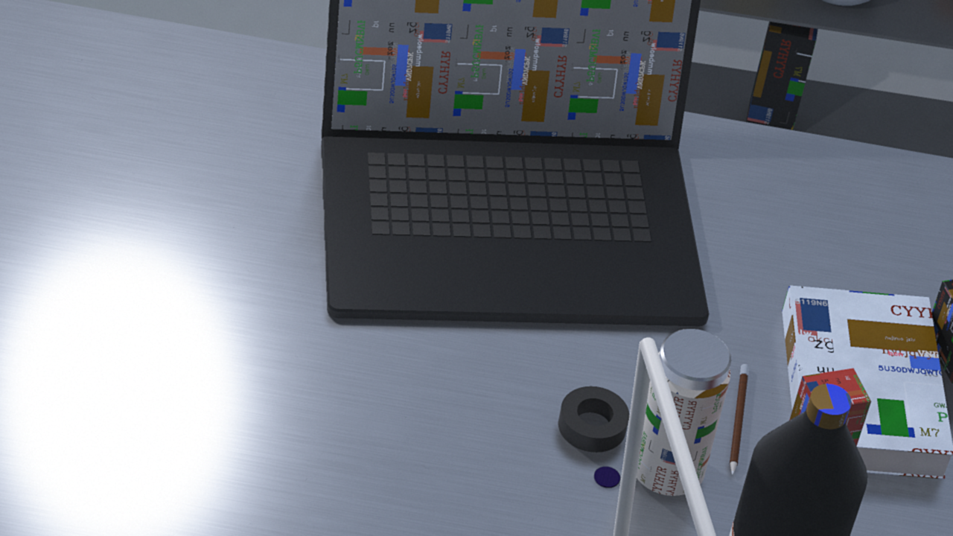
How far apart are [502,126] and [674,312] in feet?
0.885

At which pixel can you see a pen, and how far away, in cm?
(738, 417), 218.5 cm

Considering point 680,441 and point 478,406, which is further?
point 478,406

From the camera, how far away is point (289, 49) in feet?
8.154

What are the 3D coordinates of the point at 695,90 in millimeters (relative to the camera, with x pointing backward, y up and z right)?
(-3766, 271, 334)

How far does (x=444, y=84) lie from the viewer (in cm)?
236.3

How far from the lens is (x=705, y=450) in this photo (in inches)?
82.12

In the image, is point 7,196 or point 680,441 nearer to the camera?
point 680,441

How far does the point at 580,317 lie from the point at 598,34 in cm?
28.6

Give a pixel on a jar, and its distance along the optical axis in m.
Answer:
[695,403], 2.032 m

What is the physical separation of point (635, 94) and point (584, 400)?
1.198 ft

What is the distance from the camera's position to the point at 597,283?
7.477 ft

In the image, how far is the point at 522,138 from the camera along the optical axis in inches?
94.59

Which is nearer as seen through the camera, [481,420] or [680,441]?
[680,441]

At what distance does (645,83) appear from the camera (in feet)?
7.813

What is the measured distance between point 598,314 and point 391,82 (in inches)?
12.19

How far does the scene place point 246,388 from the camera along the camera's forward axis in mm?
2158

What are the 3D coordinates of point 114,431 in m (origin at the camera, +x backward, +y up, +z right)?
(-2.108, -0.139, -0.309)

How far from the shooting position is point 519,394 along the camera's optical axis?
86.09 inches
